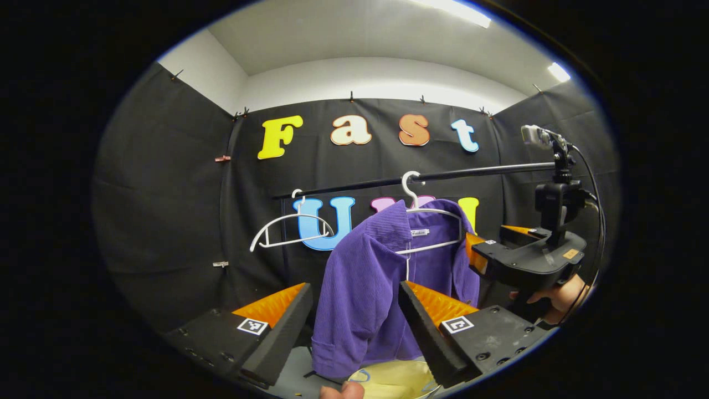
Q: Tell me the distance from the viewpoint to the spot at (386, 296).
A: about 32.6 cm
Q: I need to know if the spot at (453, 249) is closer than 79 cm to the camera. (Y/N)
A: Y
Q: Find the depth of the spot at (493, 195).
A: about 90.1 cm
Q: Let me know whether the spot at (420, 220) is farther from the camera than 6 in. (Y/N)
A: Y
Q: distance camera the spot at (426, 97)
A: about 104.0 cm
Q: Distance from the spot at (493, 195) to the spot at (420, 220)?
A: about 91.7 cm
